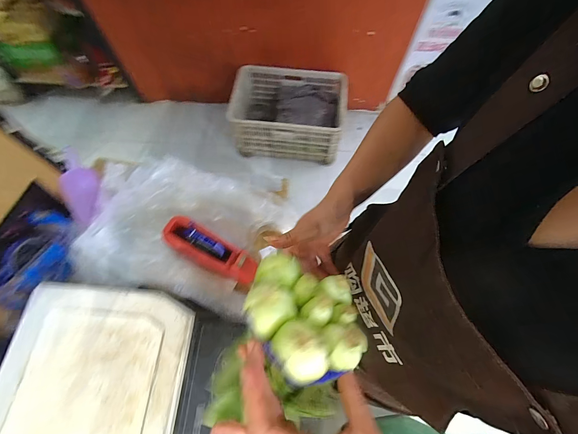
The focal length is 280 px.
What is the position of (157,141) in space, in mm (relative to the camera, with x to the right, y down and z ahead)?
(-850, -488, 1782)

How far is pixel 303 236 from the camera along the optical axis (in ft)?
1.182

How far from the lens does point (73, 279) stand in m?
0.569

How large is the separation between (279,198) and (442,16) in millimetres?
1371

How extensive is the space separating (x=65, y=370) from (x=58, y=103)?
2063 mm

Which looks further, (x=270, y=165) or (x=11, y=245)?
(x=270, y=165)

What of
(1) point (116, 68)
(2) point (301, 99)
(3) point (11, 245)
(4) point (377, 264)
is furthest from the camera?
(1) point (116, 68)

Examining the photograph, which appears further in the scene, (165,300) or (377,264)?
(165,300)

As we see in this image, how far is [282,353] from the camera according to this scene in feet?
0.662

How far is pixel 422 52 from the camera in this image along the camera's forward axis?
152.5 cm

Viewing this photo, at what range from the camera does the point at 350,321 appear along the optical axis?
23.6 centimetres

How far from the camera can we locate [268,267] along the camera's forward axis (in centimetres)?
25.9

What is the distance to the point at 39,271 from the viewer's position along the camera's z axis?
0.542m

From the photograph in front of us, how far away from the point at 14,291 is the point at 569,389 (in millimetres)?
747

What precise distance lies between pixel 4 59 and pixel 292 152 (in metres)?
1.878

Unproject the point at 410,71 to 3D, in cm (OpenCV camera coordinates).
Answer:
(71.6, -85.2, 161.6)

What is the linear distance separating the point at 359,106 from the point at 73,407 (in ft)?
6.303

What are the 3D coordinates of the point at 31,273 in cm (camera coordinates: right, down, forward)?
(-49.5, 10.8, 52.9)

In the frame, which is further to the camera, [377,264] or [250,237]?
[250,237]

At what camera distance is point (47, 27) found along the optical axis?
5.004 feet

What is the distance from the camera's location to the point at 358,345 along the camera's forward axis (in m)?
0.219

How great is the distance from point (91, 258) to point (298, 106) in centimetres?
132.3

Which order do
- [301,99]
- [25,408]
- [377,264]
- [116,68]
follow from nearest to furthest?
[377,264]
[25,408]
[301,99]
[116,68]
